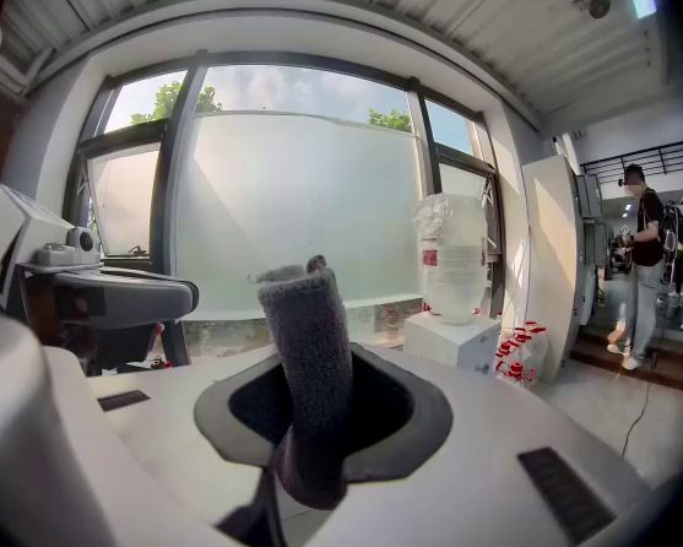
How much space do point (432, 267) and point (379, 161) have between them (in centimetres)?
87.1

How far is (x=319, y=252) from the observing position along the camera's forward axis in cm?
106.8

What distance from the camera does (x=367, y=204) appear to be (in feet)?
3.694

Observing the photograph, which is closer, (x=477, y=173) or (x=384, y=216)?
(x=384, y=216)

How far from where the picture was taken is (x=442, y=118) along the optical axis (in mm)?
1294

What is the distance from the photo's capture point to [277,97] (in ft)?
2.849

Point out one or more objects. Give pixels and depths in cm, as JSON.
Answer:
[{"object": "dispenser", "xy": [456, 325], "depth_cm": 64.5}, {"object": "dark grey cloth", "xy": [314, 368], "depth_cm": 7.1}]

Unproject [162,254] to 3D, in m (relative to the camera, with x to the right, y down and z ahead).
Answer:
(-0.945, -0.079, 0.728)

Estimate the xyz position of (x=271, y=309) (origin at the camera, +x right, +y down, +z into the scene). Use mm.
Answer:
(-25, 13, 64)

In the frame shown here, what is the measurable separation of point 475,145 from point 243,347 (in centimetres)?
278.4

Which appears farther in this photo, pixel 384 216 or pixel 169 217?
pixel 384 216

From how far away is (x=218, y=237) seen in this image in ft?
2.916

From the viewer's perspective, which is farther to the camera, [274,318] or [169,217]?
[169,217]

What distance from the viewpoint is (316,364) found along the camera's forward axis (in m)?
0.071

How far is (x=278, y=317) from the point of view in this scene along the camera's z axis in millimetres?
64

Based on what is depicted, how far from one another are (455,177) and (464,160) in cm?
16.4

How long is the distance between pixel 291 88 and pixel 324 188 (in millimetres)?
797

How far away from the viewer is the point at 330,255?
1.091m
